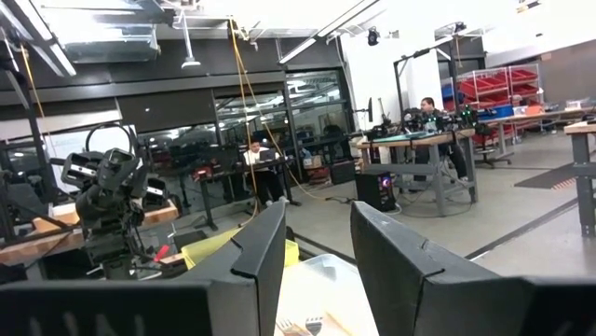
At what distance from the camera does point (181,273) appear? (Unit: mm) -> 727mm
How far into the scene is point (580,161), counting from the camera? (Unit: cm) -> 228.1cm
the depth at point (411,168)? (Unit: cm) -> 341.1cm
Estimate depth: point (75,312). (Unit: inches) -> 1.4in
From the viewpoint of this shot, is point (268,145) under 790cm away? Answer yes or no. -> yes
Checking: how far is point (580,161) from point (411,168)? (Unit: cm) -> 142.5cm
